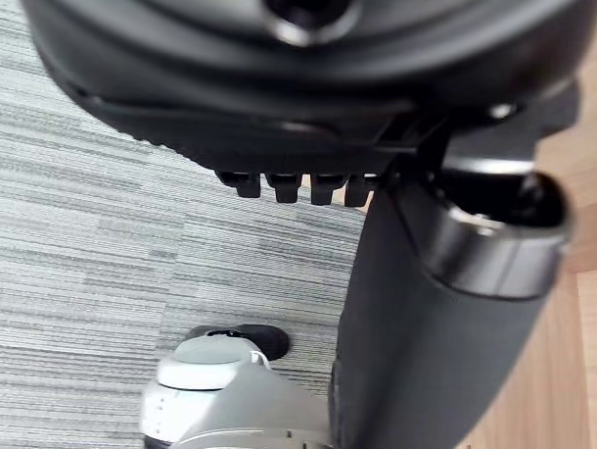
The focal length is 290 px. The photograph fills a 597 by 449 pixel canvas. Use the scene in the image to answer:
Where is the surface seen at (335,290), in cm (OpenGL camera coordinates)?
(8.2, -14.7, -63.9)

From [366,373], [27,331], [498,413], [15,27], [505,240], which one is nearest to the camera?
[505,240]

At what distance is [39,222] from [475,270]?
704mm

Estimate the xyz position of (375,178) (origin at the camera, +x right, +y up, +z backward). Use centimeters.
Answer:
(2.2, 1.3, -8.2)

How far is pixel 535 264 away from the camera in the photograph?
40mm

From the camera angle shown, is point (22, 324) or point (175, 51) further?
point (22, 324)

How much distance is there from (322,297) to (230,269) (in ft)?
0.675

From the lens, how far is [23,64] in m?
0.603

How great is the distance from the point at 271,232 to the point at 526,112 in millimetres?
602

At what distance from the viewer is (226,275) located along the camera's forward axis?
59.5cm

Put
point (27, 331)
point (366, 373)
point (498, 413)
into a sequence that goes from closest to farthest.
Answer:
point (366, 373), point (27, 331), point (498, 413)

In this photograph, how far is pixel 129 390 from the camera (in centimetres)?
50.7

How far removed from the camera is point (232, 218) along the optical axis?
626 millimetres

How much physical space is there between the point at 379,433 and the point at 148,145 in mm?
683

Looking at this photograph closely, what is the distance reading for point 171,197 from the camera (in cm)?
60.8

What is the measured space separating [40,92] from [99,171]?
0.638 ft

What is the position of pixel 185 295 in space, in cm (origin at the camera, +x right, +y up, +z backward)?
(-21.9, -13.8, -56.9)

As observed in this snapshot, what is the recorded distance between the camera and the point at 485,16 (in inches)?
1.37

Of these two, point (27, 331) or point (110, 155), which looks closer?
point (27, 331)

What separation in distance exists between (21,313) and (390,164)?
2.219 feet

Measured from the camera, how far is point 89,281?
53.8 cm

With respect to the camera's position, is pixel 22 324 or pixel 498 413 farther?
pixel 498 413

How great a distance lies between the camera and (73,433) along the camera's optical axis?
47.3 centimetres
